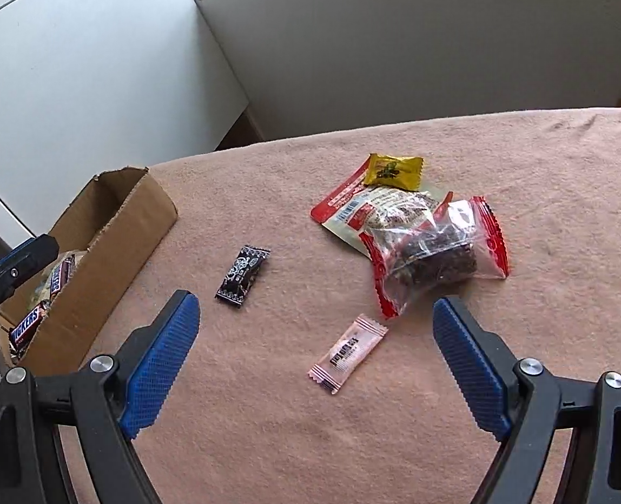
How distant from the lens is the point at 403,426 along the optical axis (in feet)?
0.48

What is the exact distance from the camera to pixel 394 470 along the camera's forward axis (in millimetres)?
135

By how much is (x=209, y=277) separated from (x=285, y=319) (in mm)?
89

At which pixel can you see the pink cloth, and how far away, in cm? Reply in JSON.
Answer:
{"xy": [582, 298], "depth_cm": 14.2}

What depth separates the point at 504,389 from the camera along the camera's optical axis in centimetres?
6.7

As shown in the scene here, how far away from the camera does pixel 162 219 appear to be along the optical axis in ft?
1.06

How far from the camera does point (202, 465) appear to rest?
0.548 ft

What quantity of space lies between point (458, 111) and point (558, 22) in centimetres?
33.0

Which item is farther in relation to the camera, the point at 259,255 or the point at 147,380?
the point at 259,255

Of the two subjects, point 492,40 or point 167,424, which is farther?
point 492,40

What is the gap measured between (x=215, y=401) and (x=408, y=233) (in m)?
0.16

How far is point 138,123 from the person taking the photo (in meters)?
0.52

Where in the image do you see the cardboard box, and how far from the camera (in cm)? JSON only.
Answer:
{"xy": [133, 238], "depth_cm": 29.6}

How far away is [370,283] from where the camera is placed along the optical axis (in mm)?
210

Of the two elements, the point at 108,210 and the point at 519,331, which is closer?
the point at 519,331

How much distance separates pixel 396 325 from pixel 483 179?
12.8cm

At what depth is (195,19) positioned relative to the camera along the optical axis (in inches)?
23.63

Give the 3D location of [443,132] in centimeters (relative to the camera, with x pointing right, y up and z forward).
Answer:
(11.9, 10.4, 26.6)

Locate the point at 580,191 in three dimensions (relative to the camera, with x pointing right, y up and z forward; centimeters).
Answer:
(19.1, 3.5, 17.6)
